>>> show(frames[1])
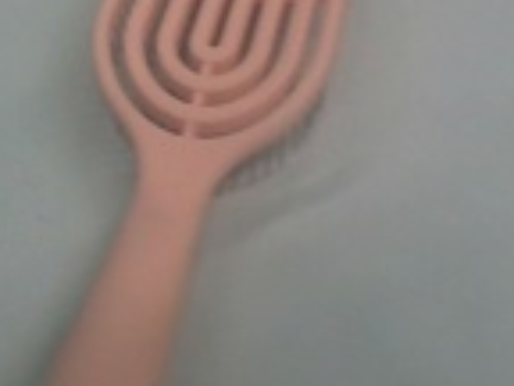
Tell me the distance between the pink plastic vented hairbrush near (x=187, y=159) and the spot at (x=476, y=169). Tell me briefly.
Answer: approx 0.089 m
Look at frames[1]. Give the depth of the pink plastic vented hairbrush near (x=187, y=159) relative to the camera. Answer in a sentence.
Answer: That's 0.211 m.
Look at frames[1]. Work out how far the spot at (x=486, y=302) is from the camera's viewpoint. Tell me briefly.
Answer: About 0.216 m.
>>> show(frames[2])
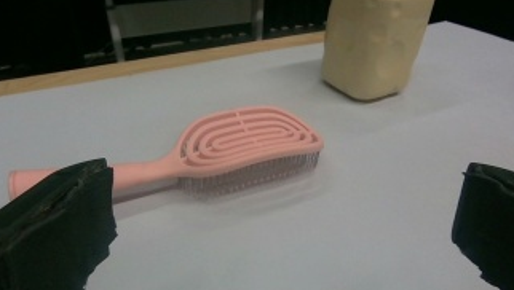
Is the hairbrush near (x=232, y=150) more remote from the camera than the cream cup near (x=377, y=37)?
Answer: No.
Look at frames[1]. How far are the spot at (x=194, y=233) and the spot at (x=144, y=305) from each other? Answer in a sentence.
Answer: The distance is about 0.025 m.
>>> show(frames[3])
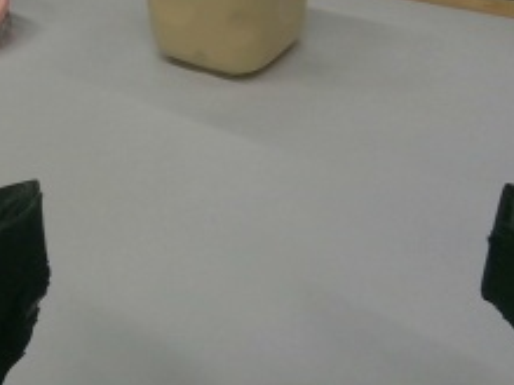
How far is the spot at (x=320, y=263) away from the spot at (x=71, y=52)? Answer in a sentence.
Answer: It's about 0.239 m.
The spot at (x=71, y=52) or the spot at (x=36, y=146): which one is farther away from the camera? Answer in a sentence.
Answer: I'd go with the spot at (x=71, y=52).
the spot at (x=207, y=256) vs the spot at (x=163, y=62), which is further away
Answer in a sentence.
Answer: That's the spot at (x=163, y=62).
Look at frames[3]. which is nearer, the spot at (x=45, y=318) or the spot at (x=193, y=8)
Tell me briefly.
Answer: Looks like the spot at (x=45, y=318).
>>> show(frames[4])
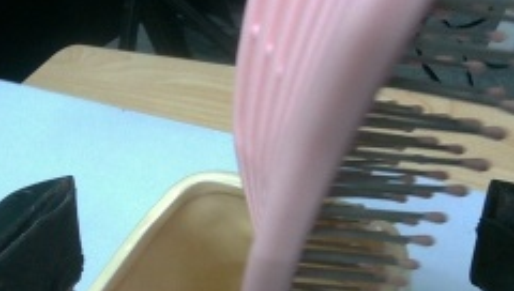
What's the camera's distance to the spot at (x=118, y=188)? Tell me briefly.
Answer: Somewhere near 0.327 m.
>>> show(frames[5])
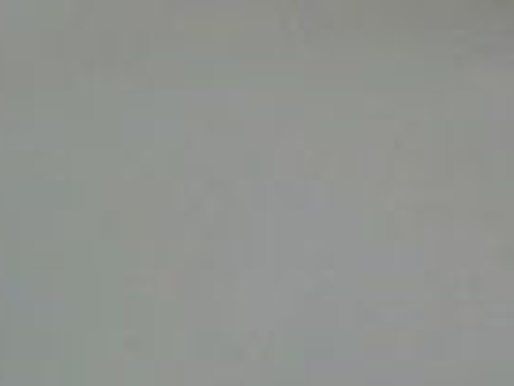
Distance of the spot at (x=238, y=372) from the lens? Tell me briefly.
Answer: Somewhere near 0.176 m.
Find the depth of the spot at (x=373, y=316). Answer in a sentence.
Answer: It's about 0.187 m away.
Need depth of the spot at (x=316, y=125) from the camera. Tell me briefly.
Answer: Looks like 0.249 m.
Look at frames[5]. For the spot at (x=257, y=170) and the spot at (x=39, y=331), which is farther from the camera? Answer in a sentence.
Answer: The spot at (x=257, y=170) is the farther one.
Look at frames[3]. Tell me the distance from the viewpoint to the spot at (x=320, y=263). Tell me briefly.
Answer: Somewhere near 0.203 m.
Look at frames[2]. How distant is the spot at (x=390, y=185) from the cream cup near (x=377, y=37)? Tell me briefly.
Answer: About 0.154 m, straight-line.
